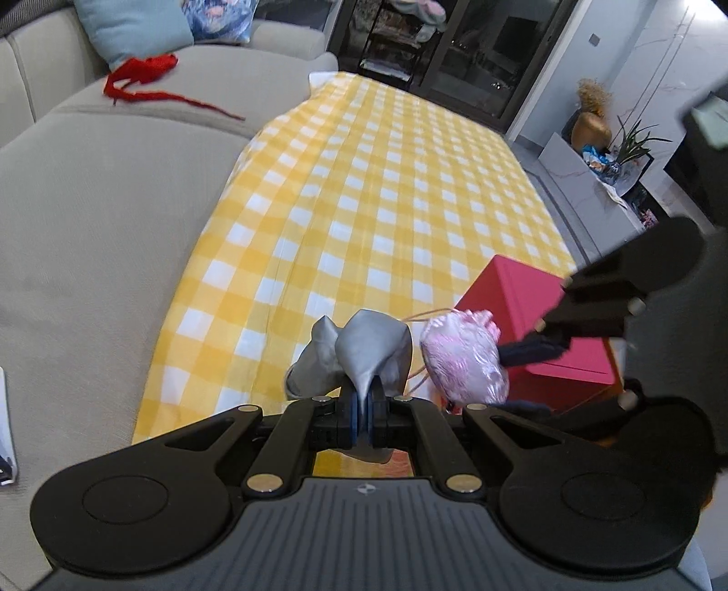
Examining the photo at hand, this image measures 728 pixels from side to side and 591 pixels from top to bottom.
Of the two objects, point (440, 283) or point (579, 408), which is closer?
point (579, 408)

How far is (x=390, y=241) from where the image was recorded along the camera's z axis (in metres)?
0.42

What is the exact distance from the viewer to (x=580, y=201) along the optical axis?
1.84 metres

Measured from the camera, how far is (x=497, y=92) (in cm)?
233.4

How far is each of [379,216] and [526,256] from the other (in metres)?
0.26

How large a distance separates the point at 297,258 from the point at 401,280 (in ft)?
0.39

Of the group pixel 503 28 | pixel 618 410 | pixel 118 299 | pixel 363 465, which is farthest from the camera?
pixel 503 28

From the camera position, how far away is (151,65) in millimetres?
509

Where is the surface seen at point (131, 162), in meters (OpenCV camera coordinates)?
(-0.343, -0.208, 0.380)

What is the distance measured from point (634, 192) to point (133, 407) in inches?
99.91

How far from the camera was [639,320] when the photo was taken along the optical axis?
9.8 cm

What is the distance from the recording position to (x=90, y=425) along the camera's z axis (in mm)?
196

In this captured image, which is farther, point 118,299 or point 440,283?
point 440,283

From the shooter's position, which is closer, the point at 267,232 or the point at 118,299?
the point at 118,299

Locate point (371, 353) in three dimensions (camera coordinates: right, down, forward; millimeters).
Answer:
(2, 20, 136)

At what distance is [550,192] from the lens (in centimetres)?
195.1

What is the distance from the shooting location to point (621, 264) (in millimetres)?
120

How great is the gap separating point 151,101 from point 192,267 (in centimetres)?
48.0

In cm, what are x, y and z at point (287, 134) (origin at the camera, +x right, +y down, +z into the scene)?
(-13.1, -28.5, 51.1)

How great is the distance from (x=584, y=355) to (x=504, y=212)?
1.365 ft

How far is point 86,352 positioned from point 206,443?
0.26m

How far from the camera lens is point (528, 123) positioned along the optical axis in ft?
7.65

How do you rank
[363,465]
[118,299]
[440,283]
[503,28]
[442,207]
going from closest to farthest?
[363,465], [118,299], [440,283], [442,207], [503,28]
